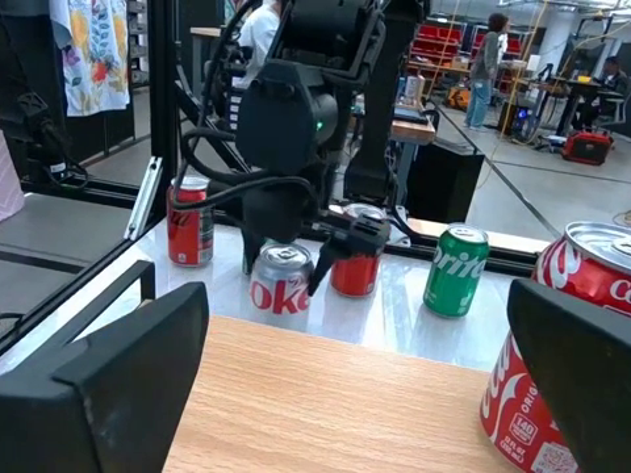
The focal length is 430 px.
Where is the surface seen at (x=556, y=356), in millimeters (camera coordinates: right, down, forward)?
(51, 25, 89)

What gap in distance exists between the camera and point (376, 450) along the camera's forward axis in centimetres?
21.9

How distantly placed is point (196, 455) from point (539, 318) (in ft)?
0.580

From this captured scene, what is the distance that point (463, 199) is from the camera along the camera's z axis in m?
2.901

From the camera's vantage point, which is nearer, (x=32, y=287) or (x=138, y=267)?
(x=138, y=267)

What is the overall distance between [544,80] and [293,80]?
574.0 centimetres

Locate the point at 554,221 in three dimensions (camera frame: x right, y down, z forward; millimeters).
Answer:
(1851, -117, 3269)

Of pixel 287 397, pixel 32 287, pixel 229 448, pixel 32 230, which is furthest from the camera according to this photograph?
pixel 32 230

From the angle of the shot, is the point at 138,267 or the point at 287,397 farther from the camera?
the point at 138,267

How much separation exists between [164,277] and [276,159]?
0.354 m

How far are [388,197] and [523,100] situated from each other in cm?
537.8

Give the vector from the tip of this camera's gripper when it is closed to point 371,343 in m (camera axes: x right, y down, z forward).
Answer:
(0.057, 0.114, 0.415)

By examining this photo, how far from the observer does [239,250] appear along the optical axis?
68.9cm

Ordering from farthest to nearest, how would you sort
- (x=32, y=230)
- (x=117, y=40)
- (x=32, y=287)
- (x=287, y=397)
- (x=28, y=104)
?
(x=117, y=40), (x=32, y=230), (x=32, y=287), (x=28, y=104), (x=287, y=397)

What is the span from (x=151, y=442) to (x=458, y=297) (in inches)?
21.24

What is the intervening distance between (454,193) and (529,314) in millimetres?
2852

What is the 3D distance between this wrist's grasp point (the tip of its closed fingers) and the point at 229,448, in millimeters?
143

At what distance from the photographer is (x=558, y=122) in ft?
17.155

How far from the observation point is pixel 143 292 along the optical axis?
303 millimetres

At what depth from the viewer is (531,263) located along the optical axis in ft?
2.504

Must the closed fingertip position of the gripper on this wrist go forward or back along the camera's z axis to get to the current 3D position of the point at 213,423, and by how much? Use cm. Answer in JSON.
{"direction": "forward", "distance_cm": 11.2}

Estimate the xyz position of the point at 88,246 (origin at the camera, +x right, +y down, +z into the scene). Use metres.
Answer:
(-1.167, 0.051, 2.196)

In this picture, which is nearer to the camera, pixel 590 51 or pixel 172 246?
pixel 172 246

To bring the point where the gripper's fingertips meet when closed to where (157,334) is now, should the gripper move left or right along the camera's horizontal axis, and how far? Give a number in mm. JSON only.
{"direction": "left", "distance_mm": 41}

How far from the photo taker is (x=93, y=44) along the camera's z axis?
2.887 m

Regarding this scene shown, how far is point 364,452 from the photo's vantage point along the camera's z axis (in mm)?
216

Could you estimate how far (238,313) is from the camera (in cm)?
54.8
